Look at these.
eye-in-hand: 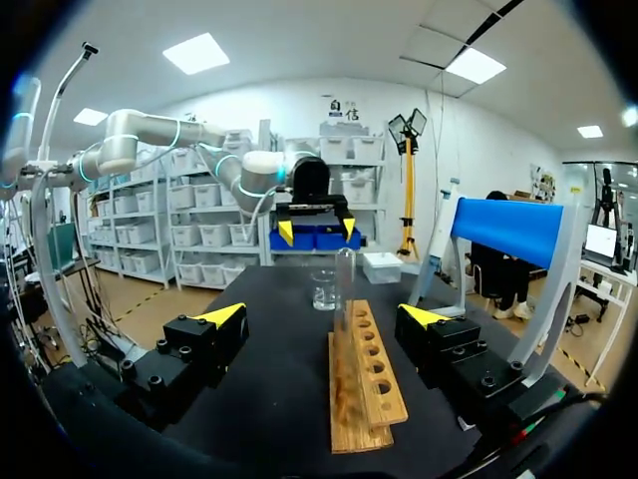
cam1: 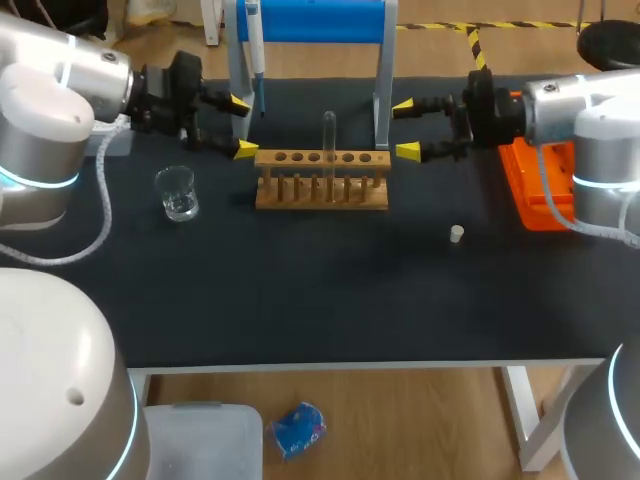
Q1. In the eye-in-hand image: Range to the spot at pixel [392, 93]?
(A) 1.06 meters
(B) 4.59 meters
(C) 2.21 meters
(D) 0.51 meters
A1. C

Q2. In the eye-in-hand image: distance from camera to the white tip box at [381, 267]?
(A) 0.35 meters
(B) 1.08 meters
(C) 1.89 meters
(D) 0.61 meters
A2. D

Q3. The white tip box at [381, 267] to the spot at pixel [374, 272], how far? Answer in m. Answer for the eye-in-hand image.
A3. 0.03 meters.

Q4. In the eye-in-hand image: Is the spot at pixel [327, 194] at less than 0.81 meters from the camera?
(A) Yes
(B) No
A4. A

